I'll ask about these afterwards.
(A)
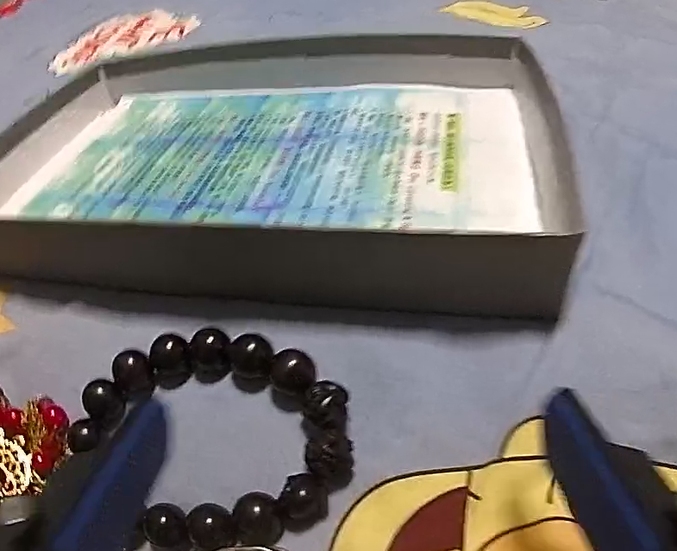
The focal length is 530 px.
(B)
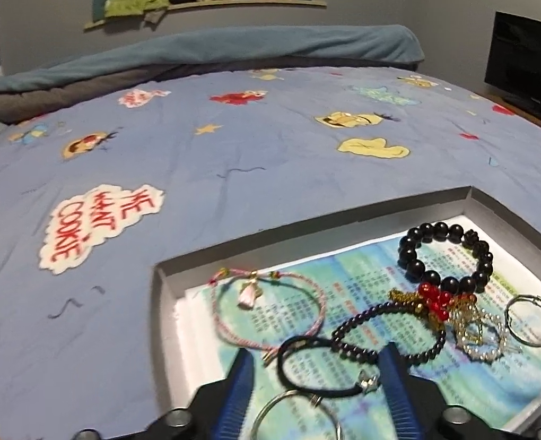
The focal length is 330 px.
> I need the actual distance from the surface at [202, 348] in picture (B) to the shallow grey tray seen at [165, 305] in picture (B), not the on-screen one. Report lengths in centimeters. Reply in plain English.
3.8 centimetres
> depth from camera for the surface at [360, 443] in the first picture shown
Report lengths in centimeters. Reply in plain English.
Maybe 14.9 centimetres.
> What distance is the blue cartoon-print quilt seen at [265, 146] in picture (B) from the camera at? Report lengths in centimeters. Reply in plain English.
Somewhere near 44.8 centimetres.
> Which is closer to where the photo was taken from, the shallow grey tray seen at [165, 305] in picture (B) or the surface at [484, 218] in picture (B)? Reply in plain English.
It looks like the shallow grey tray seen at [165, 305] in picture (B) is nearer.
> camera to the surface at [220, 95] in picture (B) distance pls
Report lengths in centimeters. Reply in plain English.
Roughly 73.0 centimetres.
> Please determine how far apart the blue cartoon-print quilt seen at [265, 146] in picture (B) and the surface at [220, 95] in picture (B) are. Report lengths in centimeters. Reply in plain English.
It comes to 36.0 centimetres.
